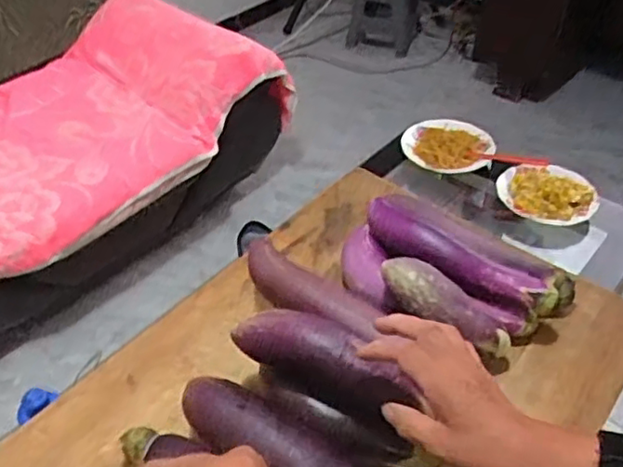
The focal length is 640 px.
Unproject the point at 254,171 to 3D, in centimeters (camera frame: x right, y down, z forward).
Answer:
(-17.3, -18.7, 195.3)

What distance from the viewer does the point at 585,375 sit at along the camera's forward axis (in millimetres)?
662

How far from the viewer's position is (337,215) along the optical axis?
822 millimetres

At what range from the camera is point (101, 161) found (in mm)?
1556

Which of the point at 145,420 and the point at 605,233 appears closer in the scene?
the point at 145,420

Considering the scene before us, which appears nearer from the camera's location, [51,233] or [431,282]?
[431,282]

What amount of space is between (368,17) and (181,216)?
1.414m

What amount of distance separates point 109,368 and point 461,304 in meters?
0.356

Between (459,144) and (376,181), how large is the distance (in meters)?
0.663

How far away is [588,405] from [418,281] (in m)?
0.213

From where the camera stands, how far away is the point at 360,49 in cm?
282.0

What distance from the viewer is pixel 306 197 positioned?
2.040 m

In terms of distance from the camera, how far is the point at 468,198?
5.023 feet

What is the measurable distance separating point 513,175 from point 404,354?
0.985 metres

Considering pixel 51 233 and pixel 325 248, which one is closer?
pixel 325 248

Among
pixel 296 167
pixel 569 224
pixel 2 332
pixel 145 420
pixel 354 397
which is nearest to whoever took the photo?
pixel 354 397

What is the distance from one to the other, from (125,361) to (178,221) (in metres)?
1.308

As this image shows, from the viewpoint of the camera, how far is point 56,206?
1418mm

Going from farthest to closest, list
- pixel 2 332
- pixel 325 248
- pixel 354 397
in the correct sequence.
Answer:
pixel 2 332 → pixel 325 248 → pixel 354 397

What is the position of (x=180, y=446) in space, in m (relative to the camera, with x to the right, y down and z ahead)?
(-0.114, 0.186, 0.563)

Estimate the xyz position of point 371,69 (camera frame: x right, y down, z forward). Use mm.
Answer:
(260, -711, 2791)

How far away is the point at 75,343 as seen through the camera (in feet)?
5.346

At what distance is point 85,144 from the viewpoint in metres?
1.568
